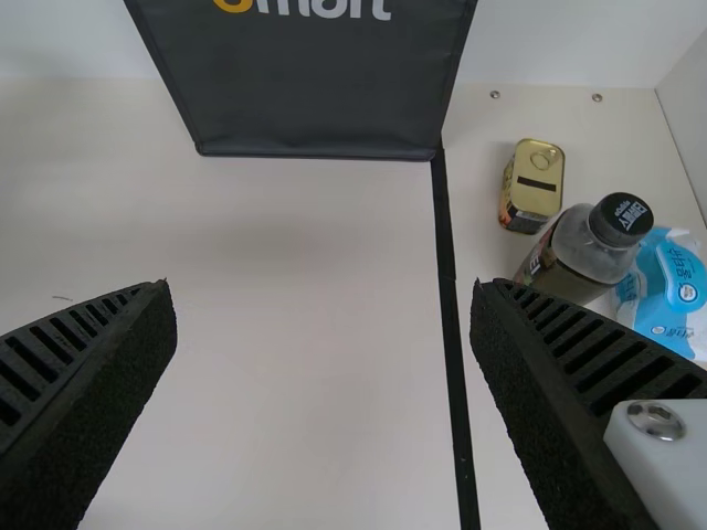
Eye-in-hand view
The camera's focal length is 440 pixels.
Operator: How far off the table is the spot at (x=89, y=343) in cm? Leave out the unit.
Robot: 35.2
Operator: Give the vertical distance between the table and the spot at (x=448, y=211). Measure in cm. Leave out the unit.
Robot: 0.0
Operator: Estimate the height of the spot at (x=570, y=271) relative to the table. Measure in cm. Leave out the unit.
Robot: 11.6
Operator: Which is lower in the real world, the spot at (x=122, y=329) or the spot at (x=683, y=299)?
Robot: spot at (x=683, y=299)
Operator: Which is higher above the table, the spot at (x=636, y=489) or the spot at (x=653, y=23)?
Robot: spot at (x=636, y=489)
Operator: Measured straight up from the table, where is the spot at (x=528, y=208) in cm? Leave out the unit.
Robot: 4.5
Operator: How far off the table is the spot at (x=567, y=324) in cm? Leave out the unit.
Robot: 34.9
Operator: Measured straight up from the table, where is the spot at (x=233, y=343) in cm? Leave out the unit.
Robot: 0.0
